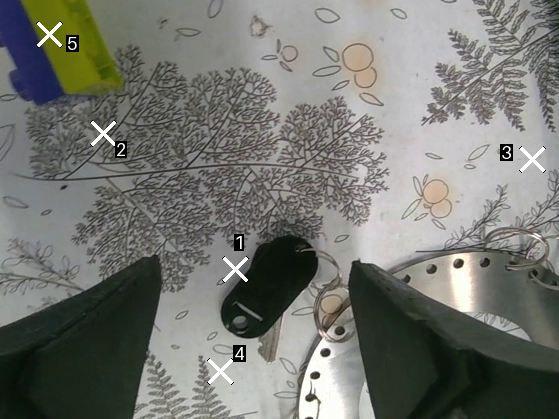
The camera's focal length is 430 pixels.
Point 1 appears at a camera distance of 169 mm.
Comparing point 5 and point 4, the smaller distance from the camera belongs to point 5.
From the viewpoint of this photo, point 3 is 173 mm away.
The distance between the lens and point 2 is 151 mm.
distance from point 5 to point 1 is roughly 101 mm
